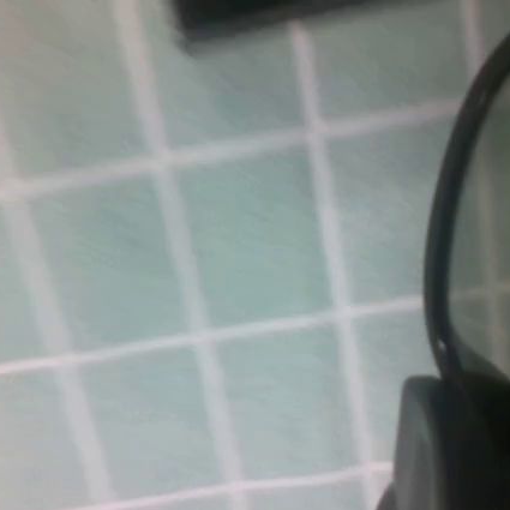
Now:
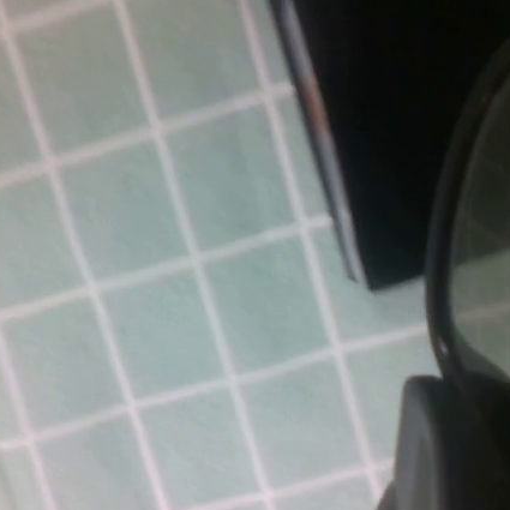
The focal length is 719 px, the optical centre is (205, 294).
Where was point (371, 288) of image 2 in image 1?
[190, 37]
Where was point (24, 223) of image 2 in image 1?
out of view
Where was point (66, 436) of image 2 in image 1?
out of view
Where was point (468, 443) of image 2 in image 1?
on the gripper
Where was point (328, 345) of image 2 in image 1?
[147, 151]
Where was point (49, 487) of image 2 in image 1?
out of view
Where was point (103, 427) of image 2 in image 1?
out of view
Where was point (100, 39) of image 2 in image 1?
out of view
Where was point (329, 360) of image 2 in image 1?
[147, 174]
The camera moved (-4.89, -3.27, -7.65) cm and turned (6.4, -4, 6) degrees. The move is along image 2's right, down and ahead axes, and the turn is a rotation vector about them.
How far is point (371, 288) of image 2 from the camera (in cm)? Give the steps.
In image 1: (190, 37)
Lens distortion: small
With the camera's turn undone = (190, 37) rotated by (-6.4, 4, -6) degrees = (218, 125)
Disparity in y = 125 - 288 = -163 px
Pixels from centre = 125 - 294 = -169 px
Depth = (focal length * move down - pixels from centre * move ahead) / disparity = (719 * (-3.27) - (-169) * (-7.65)) / (-163) = (-2351.13 - 1292.85) / (-163) = -3643.98 / (-163) = 22.4 cm
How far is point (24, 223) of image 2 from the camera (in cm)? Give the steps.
In image 1: out of view, so can't triangulate
Depth by eye ≈ 26.3 cm
